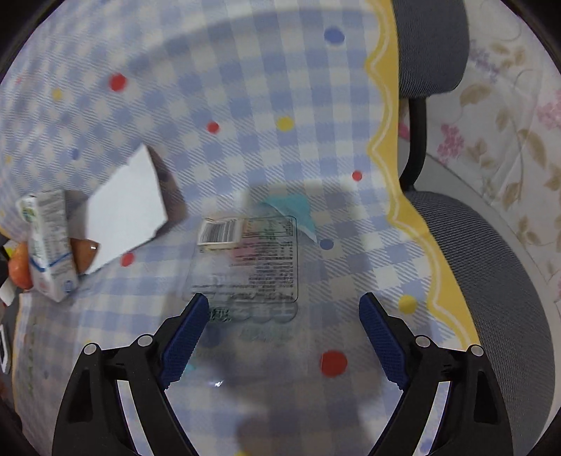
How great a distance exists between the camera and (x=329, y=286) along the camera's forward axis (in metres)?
0.130

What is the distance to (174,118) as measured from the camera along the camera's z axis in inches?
5.16

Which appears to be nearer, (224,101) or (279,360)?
(279,360)

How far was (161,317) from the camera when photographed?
0.121 m

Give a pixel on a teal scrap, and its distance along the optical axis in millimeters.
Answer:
(298, 210), 171 millimeters

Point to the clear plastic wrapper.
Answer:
(252,259)

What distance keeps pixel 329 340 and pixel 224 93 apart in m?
0.175

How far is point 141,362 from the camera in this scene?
0.176ft

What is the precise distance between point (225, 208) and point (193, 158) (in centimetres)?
5.2

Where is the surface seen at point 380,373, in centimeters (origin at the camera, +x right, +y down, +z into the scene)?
(5.3, 7.3, 9.2)

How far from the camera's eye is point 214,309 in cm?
12.6

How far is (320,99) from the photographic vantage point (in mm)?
135

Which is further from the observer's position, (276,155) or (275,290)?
(276,155)

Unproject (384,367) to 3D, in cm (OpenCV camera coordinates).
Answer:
(4.3, 5.4, 7.2)

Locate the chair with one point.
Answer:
(491,253)

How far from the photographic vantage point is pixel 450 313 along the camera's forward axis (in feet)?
0.332

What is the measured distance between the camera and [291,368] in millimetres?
101

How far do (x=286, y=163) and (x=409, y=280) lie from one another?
0.424ft

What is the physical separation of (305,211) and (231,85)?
113 millimetres

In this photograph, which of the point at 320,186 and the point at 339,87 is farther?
the point at 320,186
